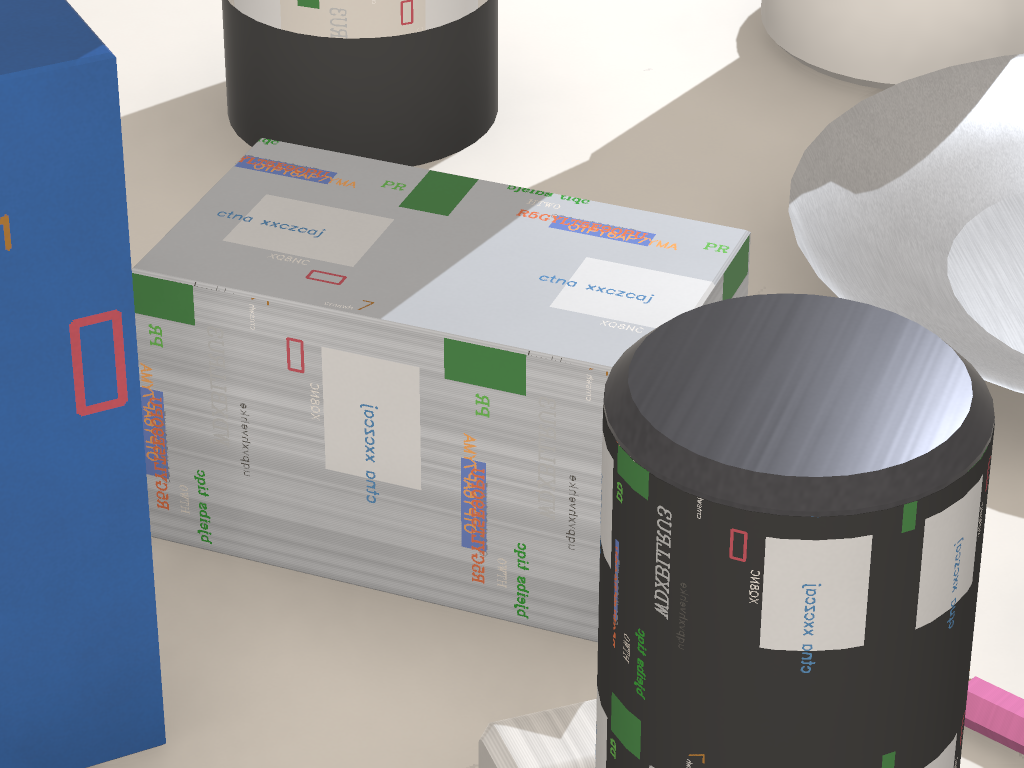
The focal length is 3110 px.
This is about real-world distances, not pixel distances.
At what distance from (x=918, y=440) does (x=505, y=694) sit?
165 millimetres

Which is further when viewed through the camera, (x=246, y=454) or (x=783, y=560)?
(x=246, y=454)

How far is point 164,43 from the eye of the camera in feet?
2.981

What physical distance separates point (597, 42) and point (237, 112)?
0.117 meters

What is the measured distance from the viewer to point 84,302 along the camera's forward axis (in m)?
0.573

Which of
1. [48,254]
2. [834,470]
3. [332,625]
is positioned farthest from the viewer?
[332,625]

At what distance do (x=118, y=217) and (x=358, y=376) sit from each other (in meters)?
0.097

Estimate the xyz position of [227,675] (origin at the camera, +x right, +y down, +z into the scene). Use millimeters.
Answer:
(-60, 61, 654)

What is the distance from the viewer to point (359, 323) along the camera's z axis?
0.644 m

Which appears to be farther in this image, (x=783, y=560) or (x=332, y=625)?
(x=332, y=625)

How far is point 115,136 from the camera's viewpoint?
1.833 feet

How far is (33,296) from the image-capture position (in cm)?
56.7

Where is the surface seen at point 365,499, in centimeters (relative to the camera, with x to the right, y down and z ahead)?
(-3.1, 2.5, 66.7)

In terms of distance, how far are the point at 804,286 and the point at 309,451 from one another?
0.579 ft

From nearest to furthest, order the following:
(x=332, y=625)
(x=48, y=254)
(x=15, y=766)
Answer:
(x=48, y=254)
(x=15, y=766)
(x=332, y=625)

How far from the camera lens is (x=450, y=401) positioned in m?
0.645

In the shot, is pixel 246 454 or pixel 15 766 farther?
pixel 246 454

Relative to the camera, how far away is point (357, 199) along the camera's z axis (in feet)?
2.248

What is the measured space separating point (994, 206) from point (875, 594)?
32.7cm

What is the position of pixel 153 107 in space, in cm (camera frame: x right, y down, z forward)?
(-10.1, -7.8, 87.4)

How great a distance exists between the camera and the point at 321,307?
64.6 centimetres

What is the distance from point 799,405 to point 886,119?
323 millimetres

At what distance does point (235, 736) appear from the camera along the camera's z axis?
0.637m
